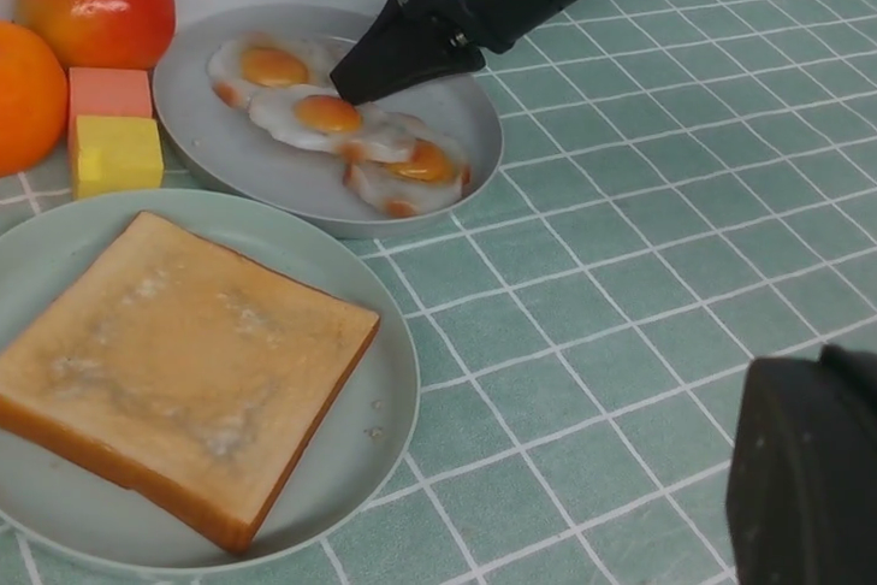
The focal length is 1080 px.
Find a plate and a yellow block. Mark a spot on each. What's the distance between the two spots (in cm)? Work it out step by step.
Plate: at (81, 516), depth ≈ 37.3 cm
Yellow block: at (118, 161), depth ≈ 48.6 cm
Offset across the image ≈ 12.3 cm
Depth offset = 48.6 - 37.3 = 11.3 cm
Total distance = √(offset across the image² + depth offset²) = √(12.3² + 11.3²) = 16.7 cm
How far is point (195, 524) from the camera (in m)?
0.380
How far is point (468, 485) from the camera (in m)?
0.434
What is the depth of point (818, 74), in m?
0.818
